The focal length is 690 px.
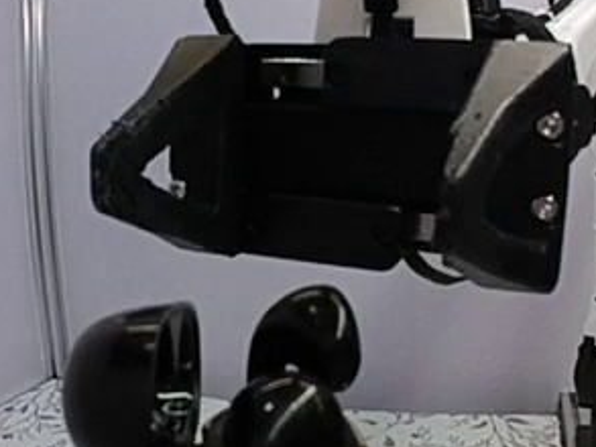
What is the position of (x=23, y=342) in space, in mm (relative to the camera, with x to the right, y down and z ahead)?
(-402, 180, 958)

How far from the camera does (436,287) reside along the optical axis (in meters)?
0.847

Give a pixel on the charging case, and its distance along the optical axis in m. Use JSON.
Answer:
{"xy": [277, 441], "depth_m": 0.075}

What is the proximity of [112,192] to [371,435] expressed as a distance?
0.674 m

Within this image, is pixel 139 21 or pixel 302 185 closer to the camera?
pixel 302 185

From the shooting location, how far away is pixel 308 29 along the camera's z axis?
0.843 meters

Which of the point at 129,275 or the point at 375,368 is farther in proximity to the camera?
the point at 129,275

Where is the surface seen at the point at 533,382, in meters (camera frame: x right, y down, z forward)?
(0.296, 0.203, 0.826)

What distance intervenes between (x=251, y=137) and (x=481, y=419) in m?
0.661

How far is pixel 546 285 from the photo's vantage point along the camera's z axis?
0.547 ft

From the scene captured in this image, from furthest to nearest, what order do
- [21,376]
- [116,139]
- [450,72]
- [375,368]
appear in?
[21,376] → [375,368] → [450,72] → [116,139]

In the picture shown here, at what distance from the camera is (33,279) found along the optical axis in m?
0.987

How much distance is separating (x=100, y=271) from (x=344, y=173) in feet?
2.774

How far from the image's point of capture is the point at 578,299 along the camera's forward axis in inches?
31.28

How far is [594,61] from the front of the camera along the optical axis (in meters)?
0.400

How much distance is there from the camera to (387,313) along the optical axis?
86.9cm

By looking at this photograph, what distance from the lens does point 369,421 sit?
0.796 m

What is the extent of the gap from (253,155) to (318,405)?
5.53 inches
